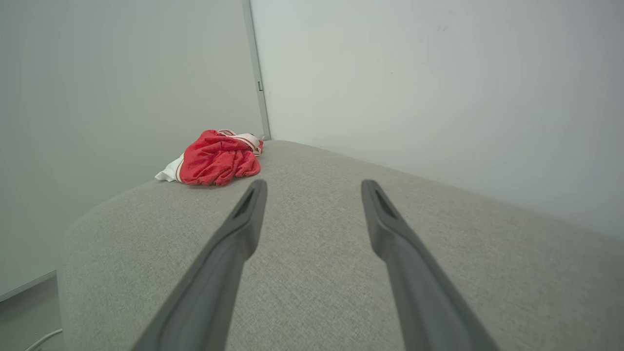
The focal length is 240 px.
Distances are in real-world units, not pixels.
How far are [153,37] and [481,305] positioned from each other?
91.6 cm

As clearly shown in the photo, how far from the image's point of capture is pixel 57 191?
60.5 centimetres

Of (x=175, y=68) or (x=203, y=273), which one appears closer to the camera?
(x=203, y=273)

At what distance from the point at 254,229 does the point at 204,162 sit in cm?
37.8

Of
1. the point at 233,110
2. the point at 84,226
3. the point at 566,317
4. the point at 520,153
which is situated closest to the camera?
the point at 566,317

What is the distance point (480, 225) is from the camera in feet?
0.979

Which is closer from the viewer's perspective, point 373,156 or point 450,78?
point 450,78

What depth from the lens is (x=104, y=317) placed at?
23.1 cm

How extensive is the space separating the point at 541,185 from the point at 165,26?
40.15 inches

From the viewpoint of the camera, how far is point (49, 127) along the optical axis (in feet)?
1.846

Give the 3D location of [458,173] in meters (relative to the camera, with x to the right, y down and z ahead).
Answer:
(0.348, 0.001, 0.556)

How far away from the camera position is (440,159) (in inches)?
22.55

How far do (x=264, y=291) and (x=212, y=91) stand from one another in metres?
0.779

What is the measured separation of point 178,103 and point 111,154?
0.803 ft

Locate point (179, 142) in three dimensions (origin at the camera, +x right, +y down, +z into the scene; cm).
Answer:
(-44.3, -10.5, 79.6)

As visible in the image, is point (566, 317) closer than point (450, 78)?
Yes

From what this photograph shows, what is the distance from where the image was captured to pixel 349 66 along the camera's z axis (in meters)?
0.659

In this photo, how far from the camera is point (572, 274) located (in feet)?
0.735

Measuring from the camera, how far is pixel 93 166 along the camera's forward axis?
648mm

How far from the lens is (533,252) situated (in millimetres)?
253

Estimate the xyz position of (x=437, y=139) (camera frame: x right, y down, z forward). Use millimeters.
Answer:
(303, -80, 563)

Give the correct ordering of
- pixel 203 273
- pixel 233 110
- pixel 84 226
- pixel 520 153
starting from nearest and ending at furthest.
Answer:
1. pixel 203 273
2. pixel 84 226
3. pixel 520 153
4. pixel 233 110

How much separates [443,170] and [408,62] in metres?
0.272
